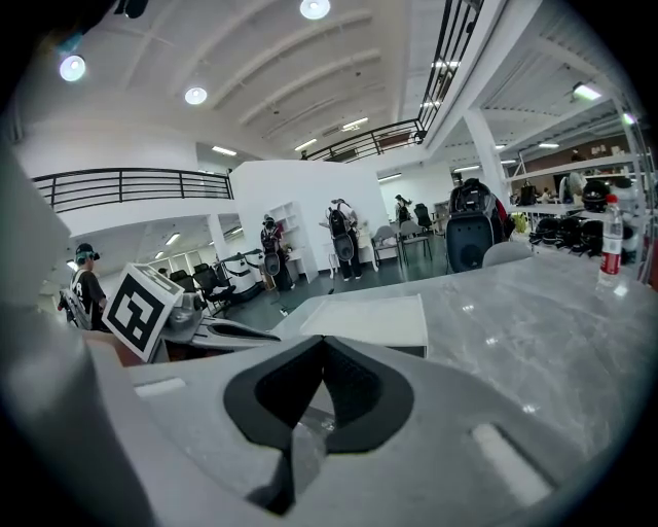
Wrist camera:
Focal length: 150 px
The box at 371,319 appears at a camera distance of 11.4 in.
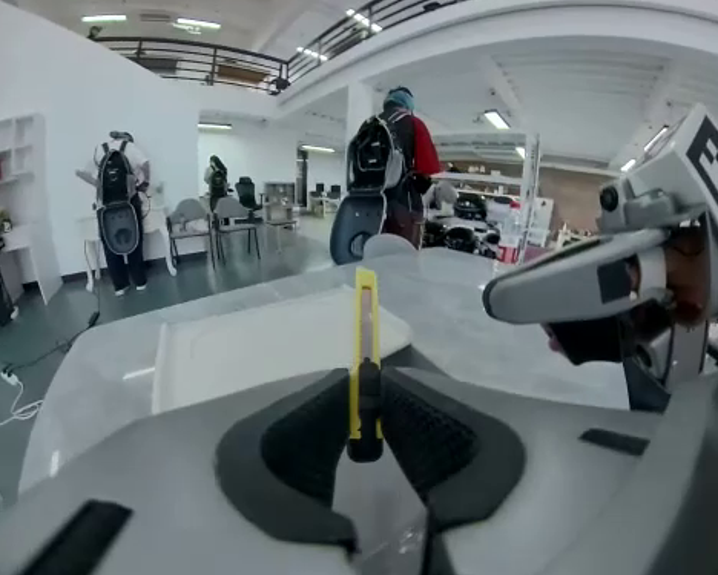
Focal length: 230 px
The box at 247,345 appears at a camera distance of 8.7 in.
